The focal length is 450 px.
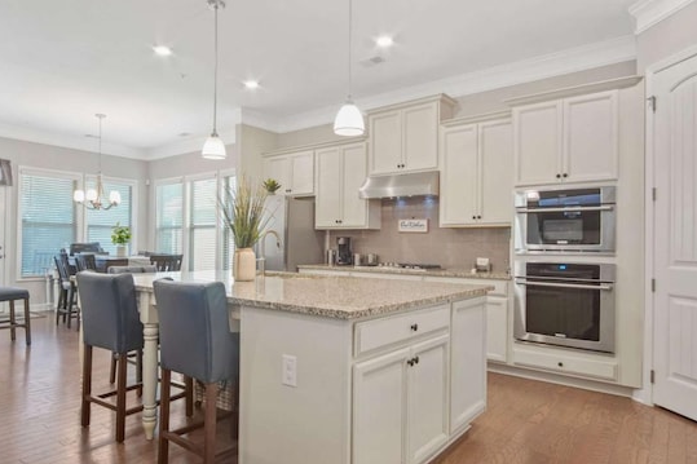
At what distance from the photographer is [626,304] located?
348cm

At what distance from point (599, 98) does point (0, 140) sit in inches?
313

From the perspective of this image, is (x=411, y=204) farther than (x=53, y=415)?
Yes

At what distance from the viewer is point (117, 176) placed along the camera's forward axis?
8278mm

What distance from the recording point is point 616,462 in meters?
2.42

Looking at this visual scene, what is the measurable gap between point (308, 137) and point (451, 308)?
13.9ft

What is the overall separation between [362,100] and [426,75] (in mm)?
975

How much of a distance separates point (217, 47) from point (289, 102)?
1634 mm

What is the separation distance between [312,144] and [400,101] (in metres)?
1.35

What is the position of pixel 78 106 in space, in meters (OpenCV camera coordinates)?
(-3.58, -1.66, 5.97)

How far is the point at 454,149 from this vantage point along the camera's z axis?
454 cm

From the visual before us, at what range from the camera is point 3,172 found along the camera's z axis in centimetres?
679

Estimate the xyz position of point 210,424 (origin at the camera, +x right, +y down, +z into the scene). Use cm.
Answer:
(-64, 89, 205)

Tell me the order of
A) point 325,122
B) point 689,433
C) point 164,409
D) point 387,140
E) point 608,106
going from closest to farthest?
1. point 164,409
2. point 689,433
3. point 608,106
4. point 387,140
5. point 325,122

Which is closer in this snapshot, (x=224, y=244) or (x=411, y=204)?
(x=411, y=204)

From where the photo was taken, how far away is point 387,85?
5.08m

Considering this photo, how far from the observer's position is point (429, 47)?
411 cm

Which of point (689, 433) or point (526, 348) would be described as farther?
point (526, 348)

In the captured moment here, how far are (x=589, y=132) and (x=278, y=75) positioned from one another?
9.93ft

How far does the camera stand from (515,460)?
242 cm

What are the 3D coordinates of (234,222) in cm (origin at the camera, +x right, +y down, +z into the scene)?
(-74, -6, 295)

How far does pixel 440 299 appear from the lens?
2242 mm

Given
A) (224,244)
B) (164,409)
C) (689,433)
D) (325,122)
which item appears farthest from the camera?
(224,244)
